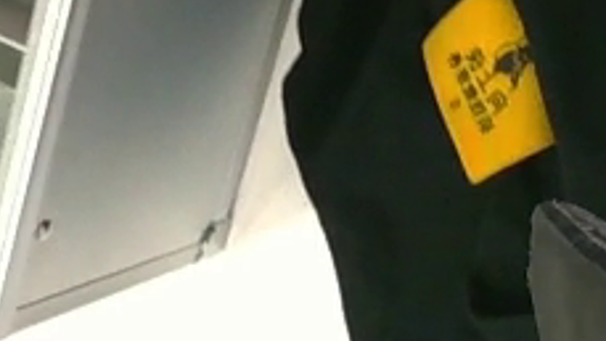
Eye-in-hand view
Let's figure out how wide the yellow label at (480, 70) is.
2.7 centimetres
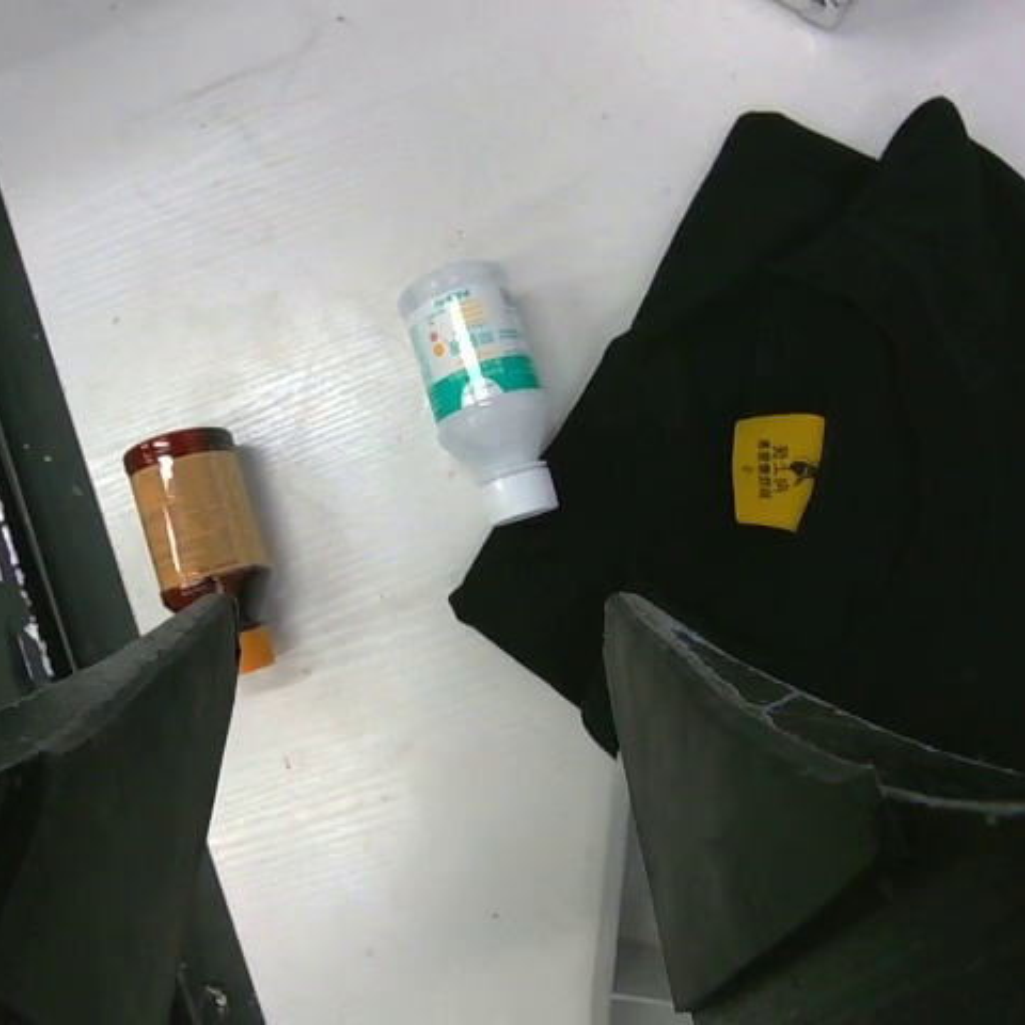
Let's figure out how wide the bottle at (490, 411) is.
4.2 centimetres
